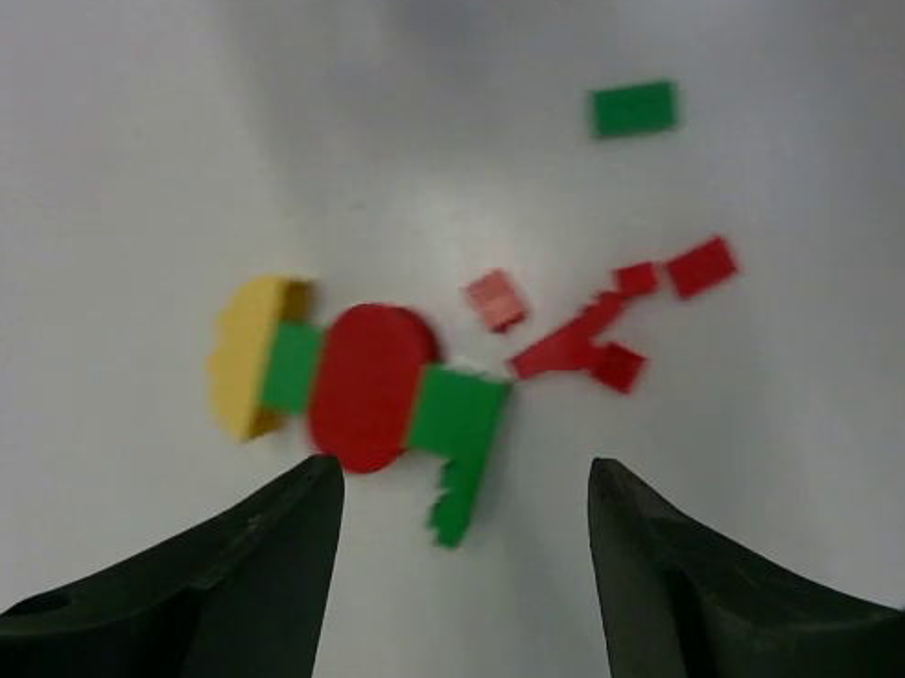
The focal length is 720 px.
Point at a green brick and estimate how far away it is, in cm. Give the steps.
Position in the image: (634, 109)
Opposite edges: (593, 116), (676, 104)
Size in the image = sqrt((676 - 593)^2 + (116 - 104)^2) = 84 px
Physical size: about 3.1 cm
Distance from the camera = focal length * physical size / size in the image = 720 * 3.1 / 84 = 26.6 cm
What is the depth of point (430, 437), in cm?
25.7
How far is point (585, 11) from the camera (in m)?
0.27
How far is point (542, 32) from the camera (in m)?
0.27
